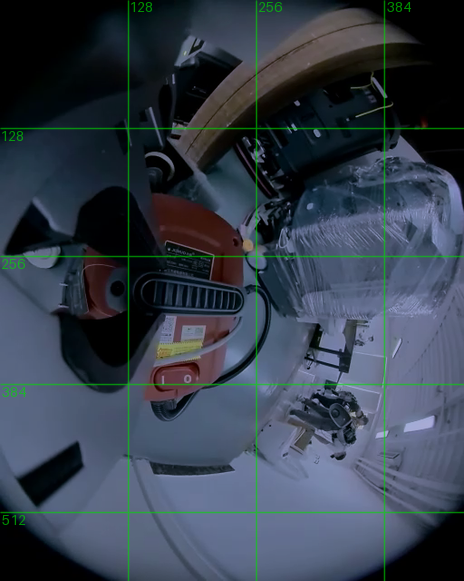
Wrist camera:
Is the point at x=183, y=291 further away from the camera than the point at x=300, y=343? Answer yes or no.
no
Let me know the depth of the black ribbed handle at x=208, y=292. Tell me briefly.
Around 4.6 inches.
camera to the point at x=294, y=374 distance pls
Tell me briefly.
I'd estimate 54.9 inches.
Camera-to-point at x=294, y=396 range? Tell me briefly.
I'd estimate 77.3 inches.
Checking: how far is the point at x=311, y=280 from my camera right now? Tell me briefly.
It's about 24.2 inches away.
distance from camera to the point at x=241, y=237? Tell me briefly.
26.1 inches.
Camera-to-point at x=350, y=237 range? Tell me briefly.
Maybe 15.2 inches.
